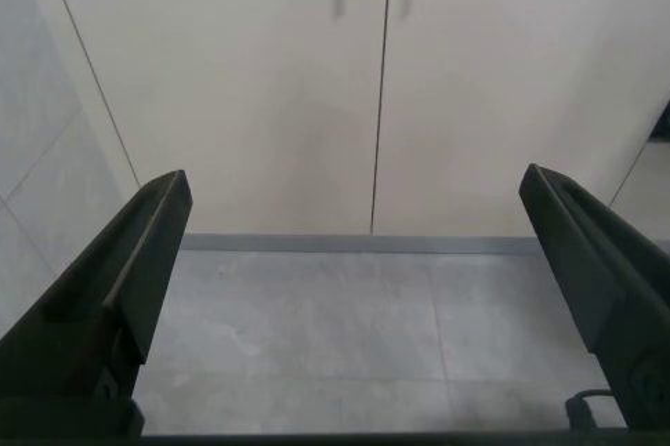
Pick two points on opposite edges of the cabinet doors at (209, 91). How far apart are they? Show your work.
Real span ~ 39.7 cm
Opposite edges: (102, 91), (379, 91)
Apparent span = 379 - 102 = 277 px
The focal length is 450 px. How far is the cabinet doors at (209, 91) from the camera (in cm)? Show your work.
Distance from the camera = focal length * real span / apparent span = 450 * 39.7 / 277 = 64.5 cm
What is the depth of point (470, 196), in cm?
79.4
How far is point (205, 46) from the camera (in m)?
0.60
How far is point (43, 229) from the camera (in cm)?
57.8
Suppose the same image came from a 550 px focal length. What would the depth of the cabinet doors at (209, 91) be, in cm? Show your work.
Distance from the camera = focal length * real span / apparent span = 550 * 39.7 / 277 = 78.8 cm
